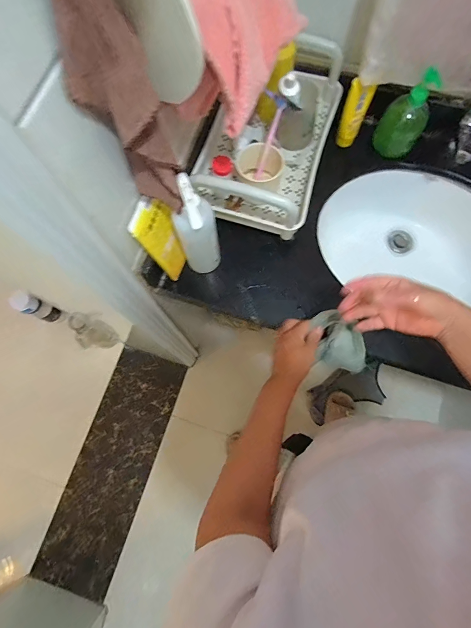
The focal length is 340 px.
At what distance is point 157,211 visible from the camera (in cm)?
54.8

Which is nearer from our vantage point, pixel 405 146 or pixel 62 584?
pixel 405 146

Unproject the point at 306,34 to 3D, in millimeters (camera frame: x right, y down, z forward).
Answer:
(132, -521, 630)

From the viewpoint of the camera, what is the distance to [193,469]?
1389mm

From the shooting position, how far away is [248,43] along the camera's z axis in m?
0.403

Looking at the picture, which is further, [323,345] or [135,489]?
[135,489]

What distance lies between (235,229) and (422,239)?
0.514m

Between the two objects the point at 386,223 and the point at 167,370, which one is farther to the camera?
the point at 167,370

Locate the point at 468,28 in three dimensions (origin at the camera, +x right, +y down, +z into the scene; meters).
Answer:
(0.373, -0.457, 0.540)

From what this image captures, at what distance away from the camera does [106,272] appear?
0.468 m

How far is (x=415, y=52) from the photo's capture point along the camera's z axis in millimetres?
580

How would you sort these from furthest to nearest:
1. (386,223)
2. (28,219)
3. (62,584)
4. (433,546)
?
1. (62,584)
2. (386,223)
3. (28,219)
4. (433,546)

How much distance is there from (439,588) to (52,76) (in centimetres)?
45.3

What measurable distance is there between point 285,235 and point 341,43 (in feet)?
1.194

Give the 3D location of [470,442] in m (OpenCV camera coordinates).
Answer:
(0.201, 0.110, 0.289)

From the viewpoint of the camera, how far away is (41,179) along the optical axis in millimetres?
303

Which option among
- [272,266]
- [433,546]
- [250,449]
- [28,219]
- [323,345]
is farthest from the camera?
[272,266]

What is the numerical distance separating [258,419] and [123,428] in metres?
1.071

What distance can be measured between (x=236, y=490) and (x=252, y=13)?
560 millimetres

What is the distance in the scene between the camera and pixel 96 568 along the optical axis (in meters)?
1.238

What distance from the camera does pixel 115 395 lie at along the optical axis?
1.392 meters

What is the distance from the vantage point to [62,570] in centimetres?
124.5

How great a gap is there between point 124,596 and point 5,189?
1507 millimetres
